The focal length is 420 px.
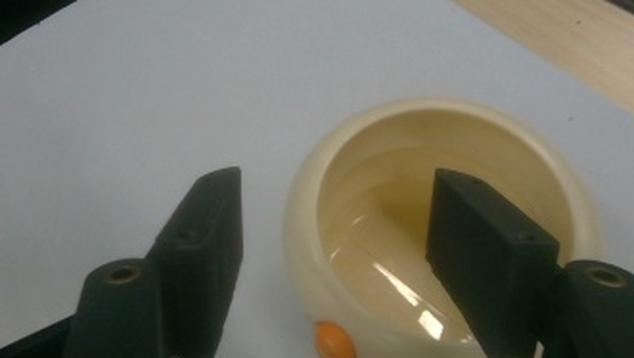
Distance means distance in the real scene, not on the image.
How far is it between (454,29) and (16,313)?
33.0cm

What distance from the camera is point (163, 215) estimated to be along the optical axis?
0.249 m

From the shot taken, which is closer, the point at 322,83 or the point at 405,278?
the point at 405,278

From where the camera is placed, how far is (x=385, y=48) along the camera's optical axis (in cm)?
29.2

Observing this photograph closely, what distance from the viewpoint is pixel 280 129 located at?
269mm

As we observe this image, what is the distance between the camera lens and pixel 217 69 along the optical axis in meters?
0.297

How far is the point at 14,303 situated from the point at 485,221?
10.38 inches

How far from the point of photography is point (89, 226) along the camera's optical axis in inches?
9.81

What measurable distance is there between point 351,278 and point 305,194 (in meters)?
0.098

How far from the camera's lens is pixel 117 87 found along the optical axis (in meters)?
0.298

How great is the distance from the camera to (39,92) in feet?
0.989

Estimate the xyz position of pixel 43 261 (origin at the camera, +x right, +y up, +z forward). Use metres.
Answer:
(-0.165, -0.050, 0.241)

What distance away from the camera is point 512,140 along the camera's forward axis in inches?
5.79

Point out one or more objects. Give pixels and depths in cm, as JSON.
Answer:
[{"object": "cream ringed holder", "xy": [382, 246], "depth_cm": 23.0}]

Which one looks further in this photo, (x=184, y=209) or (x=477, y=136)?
(x=477, y=136)

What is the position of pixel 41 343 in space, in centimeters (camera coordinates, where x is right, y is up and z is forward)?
(-4.1, -2.5, 6.0)

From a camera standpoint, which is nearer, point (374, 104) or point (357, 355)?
point (357, 355)

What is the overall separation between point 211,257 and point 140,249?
0.625 feet
